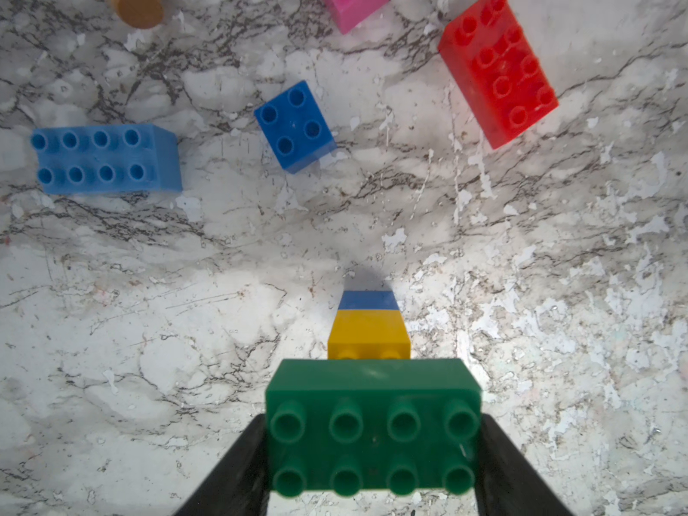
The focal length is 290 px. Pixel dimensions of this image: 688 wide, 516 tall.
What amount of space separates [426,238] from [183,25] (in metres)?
0.181

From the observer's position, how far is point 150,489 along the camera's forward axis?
0.214 metres

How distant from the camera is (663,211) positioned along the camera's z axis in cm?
16.4

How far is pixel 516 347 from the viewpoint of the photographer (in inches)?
7.13

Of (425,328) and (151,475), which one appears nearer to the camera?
(425,328)

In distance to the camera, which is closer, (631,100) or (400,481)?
(400,481)

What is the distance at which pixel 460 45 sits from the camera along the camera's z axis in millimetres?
144

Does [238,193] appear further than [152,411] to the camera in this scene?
No

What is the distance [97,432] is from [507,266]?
29.5 centimetres

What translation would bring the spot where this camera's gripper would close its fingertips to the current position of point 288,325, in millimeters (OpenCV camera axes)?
(-43, -11, 97)

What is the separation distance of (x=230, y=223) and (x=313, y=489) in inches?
5.68

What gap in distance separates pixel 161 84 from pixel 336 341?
0.174 m

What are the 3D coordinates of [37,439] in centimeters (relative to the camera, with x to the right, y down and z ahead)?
(-21.0, 11.7, 21.5)

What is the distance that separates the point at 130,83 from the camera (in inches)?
7.09

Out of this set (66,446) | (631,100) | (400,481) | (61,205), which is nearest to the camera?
(400,481)

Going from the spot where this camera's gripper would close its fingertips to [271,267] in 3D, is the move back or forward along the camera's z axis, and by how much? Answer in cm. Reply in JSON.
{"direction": "forward", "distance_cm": 9.3}

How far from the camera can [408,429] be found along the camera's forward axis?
77 mm

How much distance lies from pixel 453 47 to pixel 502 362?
17.7 cm

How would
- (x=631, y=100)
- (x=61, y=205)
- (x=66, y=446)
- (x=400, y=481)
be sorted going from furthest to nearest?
(x=66, y=446), (x=61, y=205), (x=631, y=100), (x=400, y=481)

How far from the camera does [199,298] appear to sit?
193 millimetres

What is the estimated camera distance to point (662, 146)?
0.523 ft

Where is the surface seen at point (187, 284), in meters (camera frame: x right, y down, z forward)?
(-0.099, 0.016, 0.192)

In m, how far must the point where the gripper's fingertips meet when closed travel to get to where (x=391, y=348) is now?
0.027

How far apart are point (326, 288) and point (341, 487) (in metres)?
0.113

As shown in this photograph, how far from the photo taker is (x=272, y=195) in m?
0.181

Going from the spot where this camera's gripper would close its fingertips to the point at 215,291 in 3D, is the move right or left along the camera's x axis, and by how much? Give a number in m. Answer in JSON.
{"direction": "left", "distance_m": 0.089}

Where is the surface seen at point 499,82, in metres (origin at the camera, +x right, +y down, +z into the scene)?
(0.080, -0.084, 0.143)
